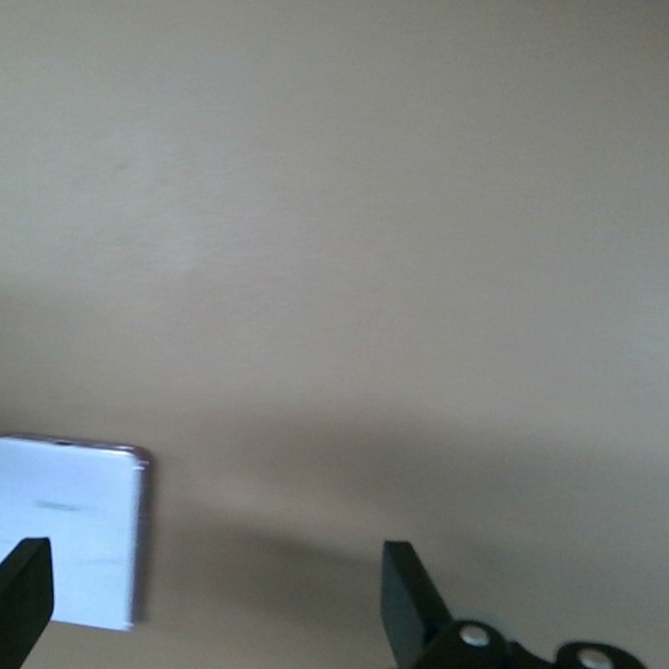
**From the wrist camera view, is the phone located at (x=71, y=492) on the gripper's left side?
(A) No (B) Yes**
(B) Yes

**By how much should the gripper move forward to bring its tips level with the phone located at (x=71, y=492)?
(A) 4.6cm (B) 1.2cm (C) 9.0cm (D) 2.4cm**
(C) 9.0cm

